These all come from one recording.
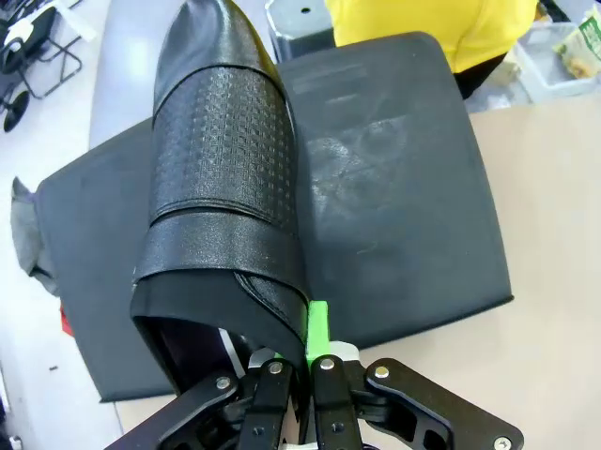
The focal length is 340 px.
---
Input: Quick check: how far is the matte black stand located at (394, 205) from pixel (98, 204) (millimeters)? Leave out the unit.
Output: 273
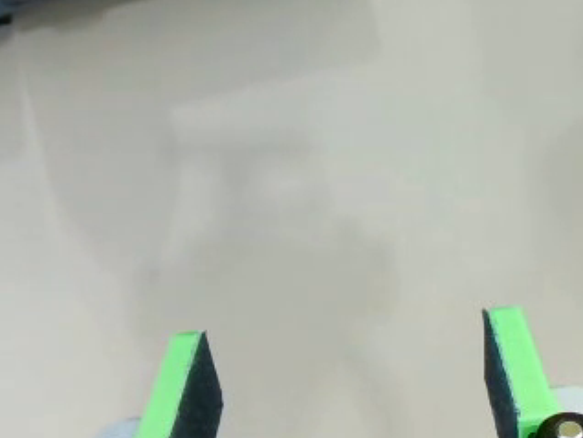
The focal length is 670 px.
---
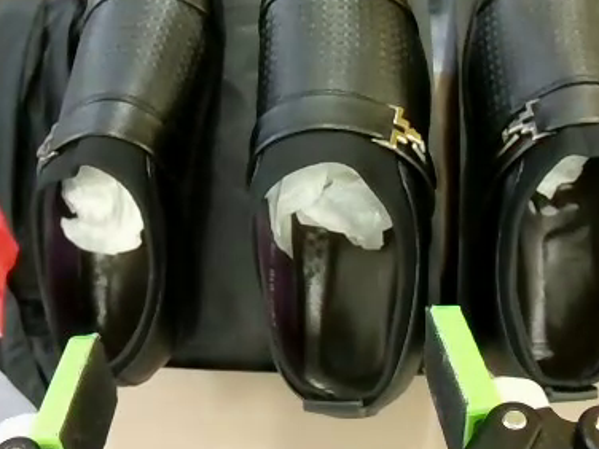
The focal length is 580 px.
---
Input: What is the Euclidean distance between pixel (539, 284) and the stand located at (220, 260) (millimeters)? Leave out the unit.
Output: 180
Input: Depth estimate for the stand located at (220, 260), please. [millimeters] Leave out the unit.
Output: 342
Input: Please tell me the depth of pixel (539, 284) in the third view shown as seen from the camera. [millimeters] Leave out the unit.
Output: 270
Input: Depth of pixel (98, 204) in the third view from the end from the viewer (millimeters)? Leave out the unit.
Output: 289
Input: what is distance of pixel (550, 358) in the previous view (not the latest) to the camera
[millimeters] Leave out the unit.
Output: 412
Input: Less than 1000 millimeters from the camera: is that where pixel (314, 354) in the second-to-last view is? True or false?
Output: true
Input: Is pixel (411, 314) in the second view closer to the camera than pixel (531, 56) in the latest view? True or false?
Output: false
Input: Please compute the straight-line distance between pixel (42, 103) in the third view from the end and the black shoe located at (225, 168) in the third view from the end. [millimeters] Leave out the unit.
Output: 2632
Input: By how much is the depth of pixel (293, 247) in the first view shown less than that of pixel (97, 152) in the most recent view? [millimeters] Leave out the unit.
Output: 112
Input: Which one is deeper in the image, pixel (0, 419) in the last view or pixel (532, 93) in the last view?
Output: pixel (0, 419) in the last view
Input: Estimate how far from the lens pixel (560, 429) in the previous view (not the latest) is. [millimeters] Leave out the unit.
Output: 96
